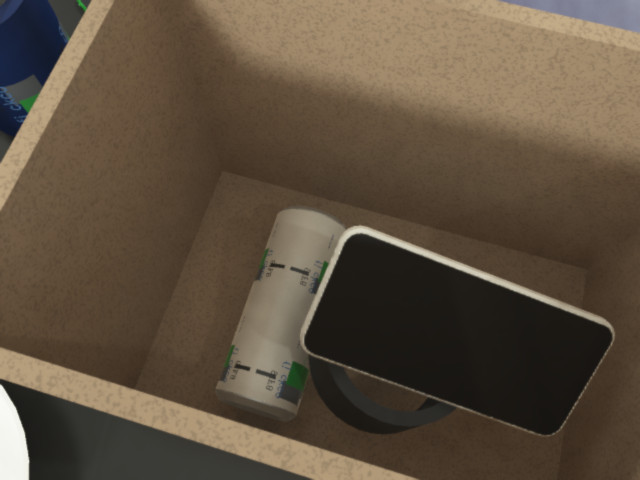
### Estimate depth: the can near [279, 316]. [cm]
Relative to the camera, the can near [279, 316] sits at a depth of 36.9 centimeters.

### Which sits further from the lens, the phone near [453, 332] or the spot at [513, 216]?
Of the spot at [513, 216] and the phone near [453, 332], the one farther from the camera is the spot at [513, 216].

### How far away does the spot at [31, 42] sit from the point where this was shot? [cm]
The spot at [31, 42] has a depth from the camera of 39.9 centimeters.

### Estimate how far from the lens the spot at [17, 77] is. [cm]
The range from the camera to the spot at [17, 77] is 41.0 centimeters.

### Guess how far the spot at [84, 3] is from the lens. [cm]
The depth at the spot at [84, 3] is 51.9 centimeters.

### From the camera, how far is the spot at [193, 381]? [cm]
The depth at the spot at [193, 381] is 40.7 centimeters.

